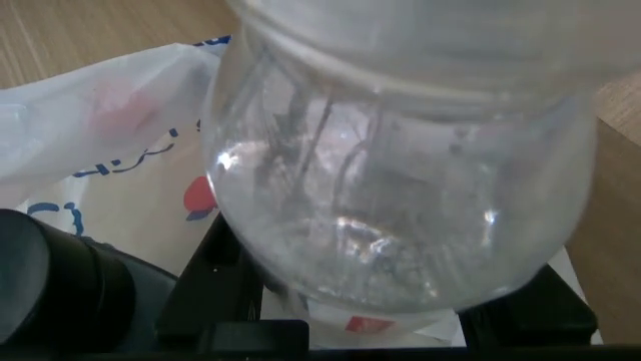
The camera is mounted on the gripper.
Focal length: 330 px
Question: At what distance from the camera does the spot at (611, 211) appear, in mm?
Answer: 180 millimeters

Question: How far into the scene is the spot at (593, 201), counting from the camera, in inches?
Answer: 7.2 inches

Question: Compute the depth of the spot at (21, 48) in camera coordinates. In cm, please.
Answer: 22.2 centimeters

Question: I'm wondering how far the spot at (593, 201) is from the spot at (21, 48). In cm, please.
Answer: 37.9 centimeters

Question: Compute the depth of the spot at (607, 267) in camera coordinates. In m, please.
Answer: 0.163 meters

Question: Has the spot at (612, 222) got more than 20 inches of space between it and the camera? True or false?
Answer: false

